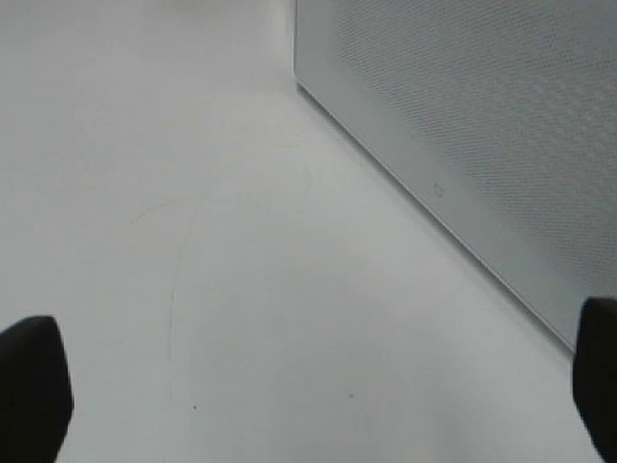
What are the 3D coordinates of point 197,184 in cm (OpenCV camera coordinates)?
(-8.2, -3.5, 47.5)

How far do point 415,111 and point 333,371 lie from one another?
17.2 centimetres

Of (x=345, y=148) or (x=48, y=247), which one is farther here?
(x=345, y=148)

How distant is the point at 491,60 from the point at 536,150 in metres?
0.05

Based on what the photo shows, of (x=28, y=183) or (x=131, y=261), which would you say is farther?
(x=28, y=183)

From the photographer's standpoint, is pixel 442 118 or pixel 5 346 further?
pixel 442 118

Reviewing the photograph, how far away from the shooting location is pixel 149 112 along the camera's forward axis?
52.1 cm

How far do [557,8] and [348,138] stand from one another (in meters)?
0.24

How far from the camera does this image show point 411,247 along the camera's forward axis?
0.45 metres

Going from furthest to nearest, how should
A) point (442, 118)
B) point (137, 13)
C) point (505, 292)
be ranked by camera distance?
point (137, 13) > point (505, 292) > point (442, 118)

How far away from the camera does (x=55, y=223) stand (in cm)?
45.1

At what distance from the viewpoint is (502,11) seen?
316 millimetres

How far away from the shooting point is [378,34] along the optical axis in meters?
0.41

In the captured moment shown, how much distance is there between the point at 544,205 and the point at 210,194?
23.3 centimetres

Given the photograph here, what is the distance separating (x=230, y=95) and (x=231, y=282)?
185mm

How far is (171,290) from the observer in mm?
420

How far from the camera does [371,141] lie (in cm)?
48.0

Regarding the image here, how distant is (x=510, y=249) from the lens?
1.312 ft

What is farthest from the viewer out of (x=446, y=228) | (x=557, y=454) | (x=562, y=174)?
(x=446, y=228)

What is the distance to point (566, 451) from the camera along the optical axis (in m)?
0.36

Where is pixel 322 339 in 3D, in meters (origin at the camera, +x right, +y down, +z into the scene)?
(0.009, 0.067, 0.400)

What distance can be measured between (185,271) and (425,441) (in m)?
0.18

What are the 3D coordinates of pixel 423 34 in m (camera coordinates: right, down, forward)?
(0.067, -0.116, 0.373)
